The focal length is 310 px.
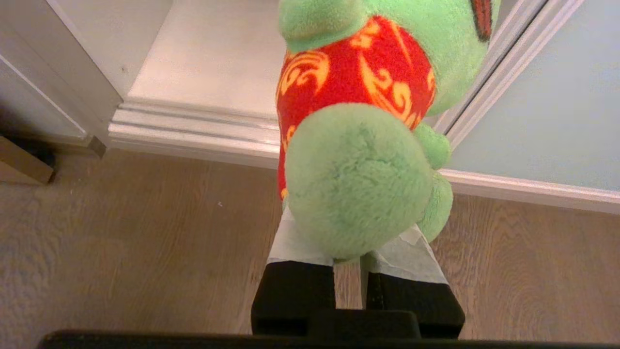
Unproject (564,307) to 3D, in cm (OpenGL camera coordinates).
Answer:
(56.8, -29.6, -70.0)

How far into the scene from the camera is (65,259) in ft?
2.251

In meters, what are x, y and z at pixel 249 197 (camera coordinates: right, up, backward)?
(-0.155, -0.052, -0.769)

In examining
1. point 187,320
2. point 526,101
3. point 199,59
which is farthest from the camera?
point 199,59

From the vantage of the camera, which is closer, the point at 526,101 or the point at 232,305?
the point at 526,101

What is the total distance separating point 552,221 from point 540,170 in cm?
20.1

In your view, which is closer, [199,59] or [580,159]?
[580,159]

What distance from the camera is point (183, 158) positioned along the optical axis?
80.3 centimetres

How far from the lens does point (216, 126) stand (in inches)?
29.89

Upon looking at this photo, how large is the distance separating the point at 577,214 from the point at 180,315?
98.9 cm

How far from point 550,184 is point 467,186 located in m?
0.182

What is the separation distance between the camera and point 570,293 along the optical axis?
2.339 ft

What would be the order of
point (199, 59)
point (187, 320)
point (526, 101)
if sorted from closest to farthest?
point (526, 101)
point (187, 320)
point (199, 59)

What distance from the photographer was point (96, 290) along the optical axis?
0.662 m

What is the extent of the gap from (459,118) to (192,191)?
0.615m

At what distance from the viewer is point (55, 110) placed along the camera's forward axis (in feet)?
2.168

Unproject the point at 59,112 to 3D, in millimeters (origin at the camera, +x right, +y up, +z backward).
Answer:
(-545, 137, -668)

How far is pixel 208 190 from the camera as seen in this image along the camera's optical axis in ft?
2.525

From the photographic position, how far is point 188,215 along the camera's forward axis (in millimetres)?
741

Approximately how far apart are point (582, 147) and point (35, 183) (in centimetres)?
117.3

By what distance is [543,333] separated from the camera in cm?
67.4

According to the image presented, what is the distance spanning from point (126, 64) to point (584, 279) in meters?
1.213
